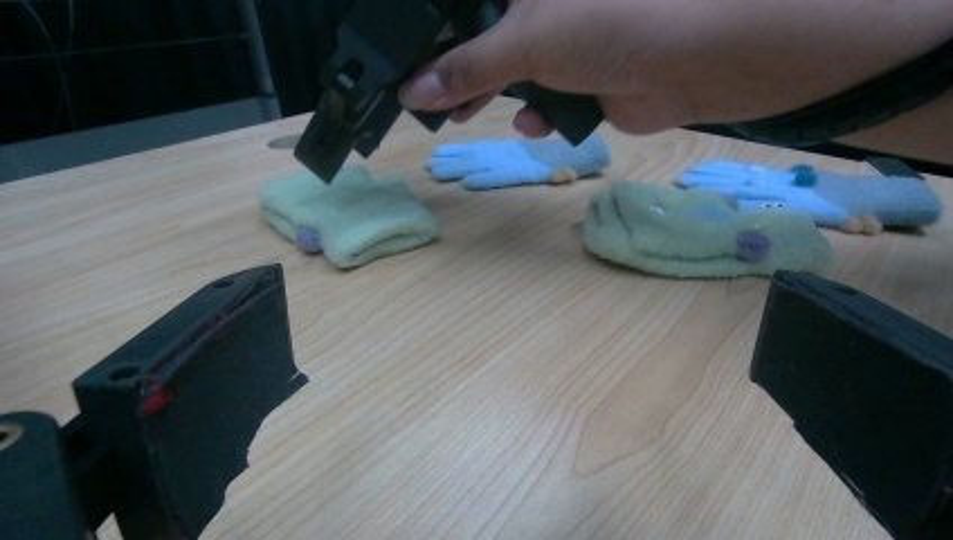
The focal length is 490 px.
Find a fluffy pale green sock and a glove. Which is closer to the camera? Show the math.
Fluffy pale green sock: at (356, 219), depth ≈ 26.3 cm
Glove: at (495, 163), depth ≈ 35.6 cm
Depths: 26.3 < 35.6
Answer: fluffy pale green sock
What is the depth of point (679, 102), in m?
0.191
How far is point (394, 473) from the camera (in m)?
0.150
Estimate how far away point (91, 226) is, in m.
0.308
